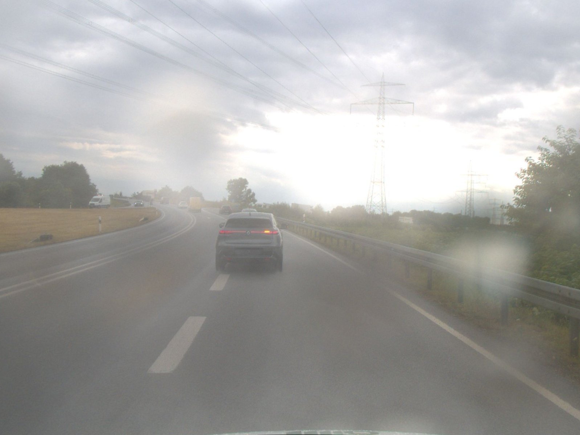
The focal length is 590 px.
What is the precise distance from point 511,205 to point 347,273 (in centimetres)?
589

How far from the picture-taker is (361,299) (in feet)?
34.2

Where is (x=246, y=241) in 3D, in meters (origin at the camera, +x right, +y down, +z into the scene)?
(-1.04, 0.56, 14.10)

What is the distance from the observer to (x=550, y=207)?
1603 cm

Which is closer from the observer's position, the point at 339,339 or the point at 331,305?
the point at 339,339

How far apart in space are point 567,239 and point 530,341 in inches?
414

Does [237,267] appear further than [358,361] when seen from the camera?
Yes

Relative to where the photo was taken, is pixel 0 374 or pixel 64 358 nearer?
pixel 0 374

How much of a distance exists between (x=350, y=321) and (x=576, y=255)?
6160mm

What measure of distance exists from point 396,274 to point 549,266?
3.90 m

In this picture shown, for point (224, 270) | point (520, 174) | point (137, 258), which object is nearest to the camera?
point (224, 270)

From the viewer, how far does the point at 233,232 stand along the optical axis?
14.0 m

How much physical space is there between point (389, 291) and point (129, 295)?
502cm

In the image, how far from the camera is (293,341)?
282 inches

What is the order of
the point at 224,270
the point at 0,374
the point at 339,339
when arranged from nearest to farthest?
the point at 0,374 < the point at 339,339 < the point at 224,270

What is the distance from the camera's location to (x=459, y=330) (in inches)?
310

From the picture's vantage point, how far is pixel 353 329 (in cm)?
790

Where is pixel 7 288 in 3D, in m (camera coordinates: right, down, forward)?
(-5.71, 1.37, 11.95)

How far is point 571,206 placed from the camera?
15247mm

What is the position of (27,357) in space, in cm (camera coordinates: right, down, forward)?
(-286, 145, 644)

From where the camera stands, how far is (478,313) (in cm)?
939

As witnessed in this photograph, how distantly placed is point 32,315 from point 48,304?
46.4 inches

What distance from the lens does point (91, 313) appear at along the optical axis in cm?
918
